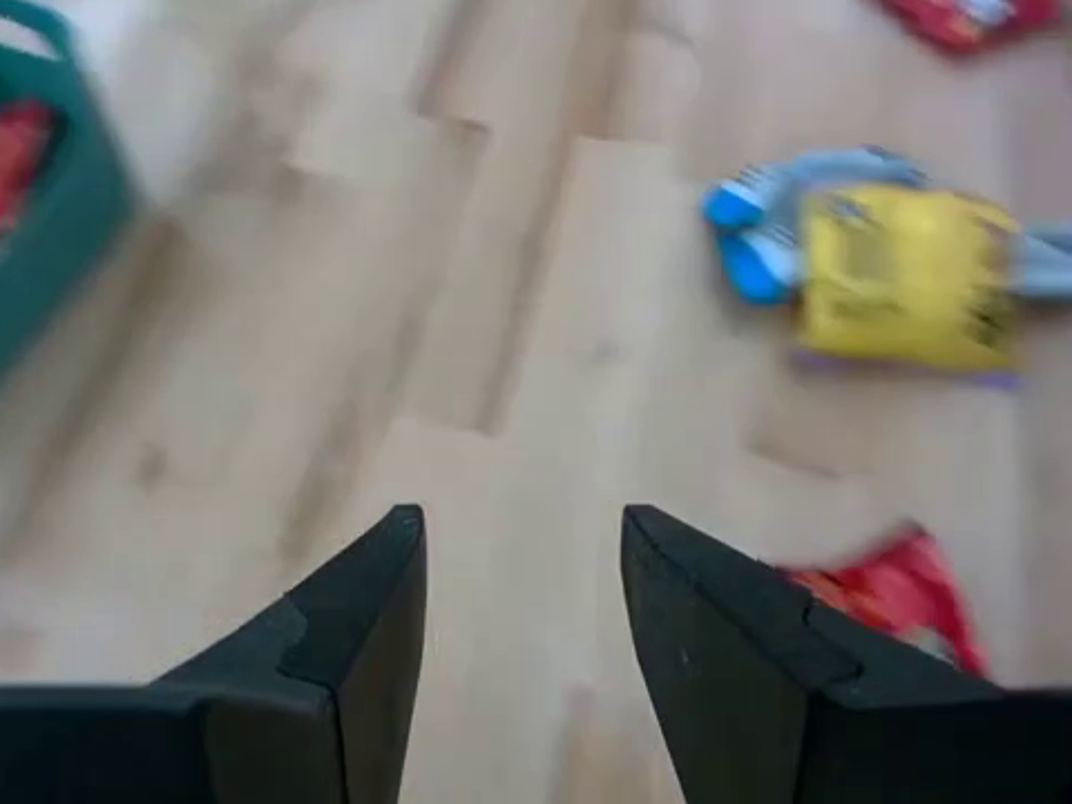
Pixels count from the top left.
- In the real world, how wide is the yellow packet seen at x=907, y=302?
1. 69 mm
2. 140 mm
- 1
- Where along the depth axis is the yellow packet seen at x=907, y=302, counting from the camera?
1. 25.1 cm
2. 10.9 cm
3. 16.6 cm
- 1
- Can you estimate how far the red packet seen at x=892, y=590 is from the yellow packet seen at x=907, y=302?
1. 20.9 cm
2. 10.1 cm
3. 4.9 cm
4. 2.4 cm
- 2
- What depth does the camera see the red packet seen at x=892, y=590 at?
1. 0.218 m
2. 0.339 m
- 1
